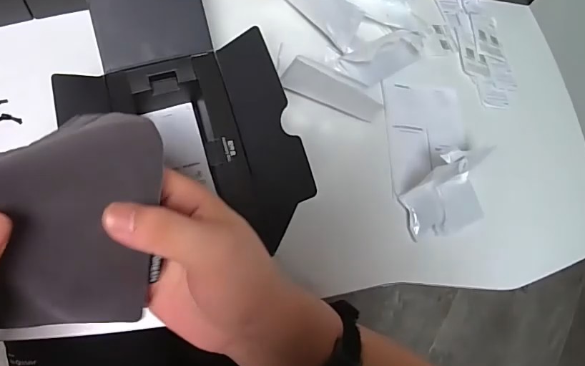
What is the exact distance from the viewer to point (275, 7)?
46.6 centimetres

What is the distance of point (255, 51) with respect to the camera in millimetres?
342

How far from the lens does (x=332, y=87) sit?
401 mm

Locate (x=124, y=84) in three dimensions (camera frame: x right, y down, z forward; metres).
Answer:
(-0.137, -0.084, 0.343)

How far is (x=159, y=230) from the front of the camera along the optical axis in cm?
19.6

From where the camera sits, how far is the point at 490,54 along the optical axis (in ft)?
1.704

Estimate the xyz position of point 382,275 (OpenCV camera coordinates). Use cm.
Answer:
(9.1, 8.6, 41.5)

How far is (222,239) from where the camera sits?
213 mm

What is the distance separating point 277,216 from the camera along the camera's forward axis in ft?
1.101

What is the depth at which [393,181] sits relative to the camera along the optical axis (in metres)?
0.438

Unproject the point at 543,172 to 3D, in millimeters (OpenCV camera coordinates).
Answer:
(331, -14, 500)

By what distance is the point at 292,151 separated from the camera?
327 mm
